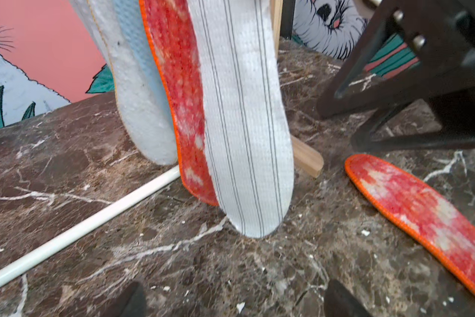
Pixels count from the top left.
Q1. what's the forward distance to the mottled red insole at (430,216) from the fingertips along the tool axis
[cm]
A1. 14.6 cm

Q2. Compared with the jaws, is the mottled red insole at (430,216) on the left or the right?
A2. right

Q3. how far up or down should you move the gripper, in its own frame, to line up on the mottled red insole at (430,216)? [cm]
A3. down by 9.1 cm

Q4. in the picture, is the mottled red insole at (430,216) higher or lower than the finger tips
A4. higher

